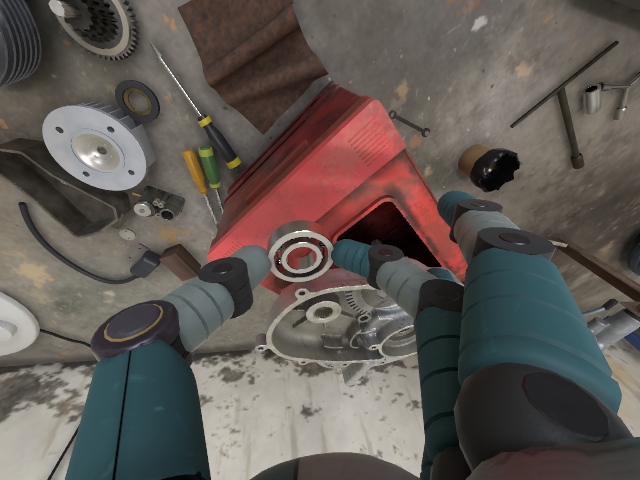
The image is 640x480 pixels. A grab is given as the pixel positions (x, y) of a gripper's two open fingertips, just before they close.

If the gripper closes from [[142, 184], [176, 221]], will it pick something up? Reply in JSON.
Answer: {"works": true}

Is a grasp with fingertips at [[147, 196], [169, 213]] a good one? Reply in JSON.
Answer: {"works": false, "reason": "too_narrow"}

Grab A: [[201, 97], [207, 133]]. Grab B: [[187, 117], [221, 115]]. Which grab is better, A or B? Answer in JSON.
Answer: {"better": "B", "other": "finger_hits_object"}

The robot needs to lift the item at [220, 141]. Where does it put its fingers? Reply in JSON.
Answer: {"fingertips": [[191, 118], [212, 107]]}

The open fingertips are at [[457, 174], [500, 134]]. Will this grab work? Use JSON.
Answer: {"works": false, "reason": "slips"}

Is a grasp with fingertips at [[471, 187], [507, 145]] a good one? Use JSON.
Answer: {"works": true}

